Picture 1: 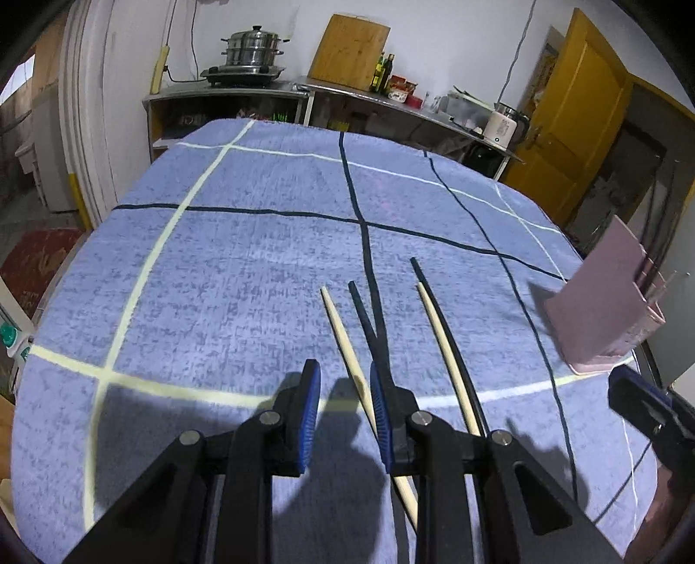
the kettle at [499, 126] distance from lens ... 913 millimeters.
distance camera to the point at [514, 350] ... 185 millimeters.
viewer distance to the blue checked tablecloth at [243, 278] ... 165 millimeters.
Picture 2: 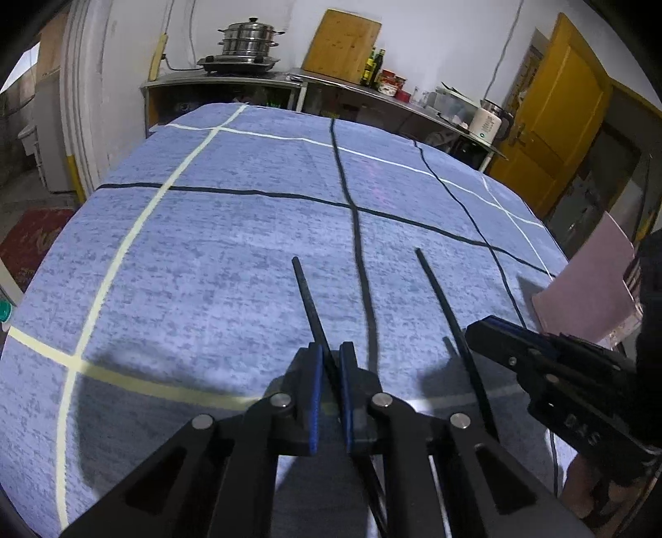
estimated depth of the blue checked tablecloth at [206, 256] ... 142 millimeters.
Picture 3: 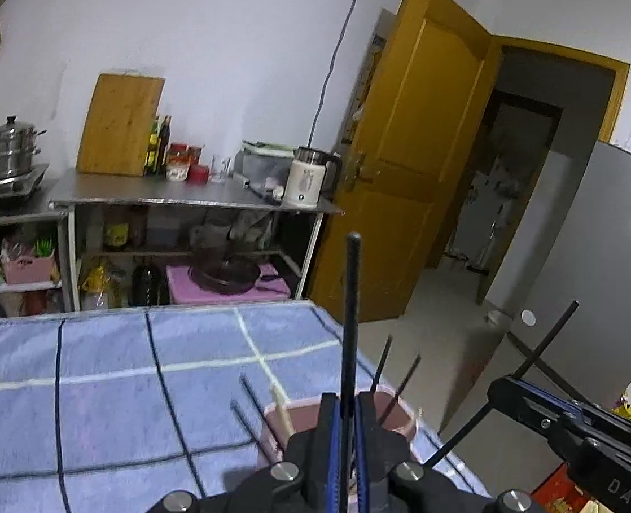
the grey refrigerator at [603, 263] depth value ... 796 millimeters.
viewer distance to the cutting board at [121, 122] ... 1229 millimeters.
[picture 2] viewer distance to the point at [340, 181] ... 239 millimeters.
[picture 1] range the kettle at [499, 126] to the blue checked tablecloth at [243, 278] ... 1364 millimeters.
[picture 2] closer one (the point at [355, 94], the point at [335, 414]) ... The point at [335, 414].
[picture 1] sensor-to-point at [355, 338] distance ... 159 millimeters.
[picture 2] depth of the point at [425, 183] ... 304 millimeters.
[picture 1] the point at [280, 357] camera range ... 139 millimeters.
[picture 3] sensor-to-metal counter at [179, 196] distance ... 1187 millimeters.
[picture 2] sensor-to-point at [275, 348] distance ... 120 millimeters.
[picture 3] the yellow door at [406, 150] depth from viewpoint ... 1638 millimeters.
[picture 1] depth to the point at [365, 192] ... 278 millimeters.
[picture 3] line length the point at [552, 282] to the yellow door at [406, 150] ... 971 millimeters.
